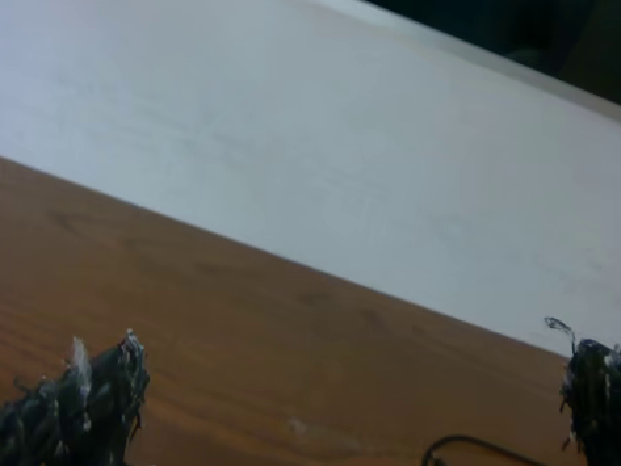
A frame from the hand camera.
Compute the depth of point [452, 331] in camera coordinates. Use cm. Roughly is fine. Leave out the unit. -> 63
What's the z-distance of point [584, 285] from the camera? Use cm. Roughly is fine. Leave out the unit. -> 62
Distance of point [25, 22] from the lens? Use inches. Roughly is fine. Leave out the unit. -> 23
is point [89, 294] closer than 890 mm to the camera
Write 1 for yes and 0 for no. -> 1
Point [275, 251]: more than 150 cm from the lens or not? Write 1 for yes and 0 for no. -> 0
